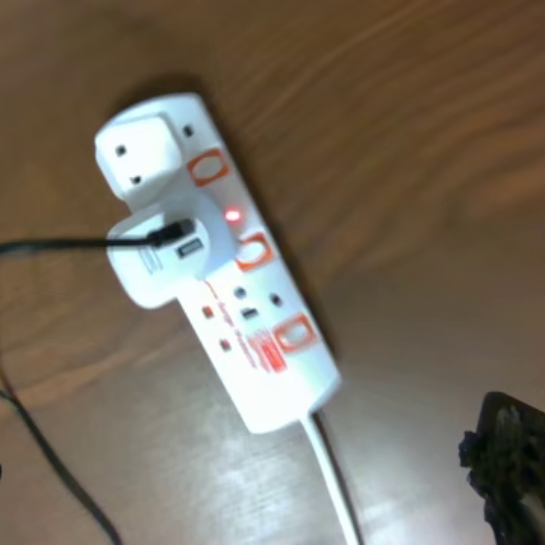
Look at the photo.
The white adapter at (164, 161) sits 10.9 inches from the camera.
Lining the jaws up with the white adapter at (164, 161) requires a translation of 1.0 inches left and 0.5 inches up.
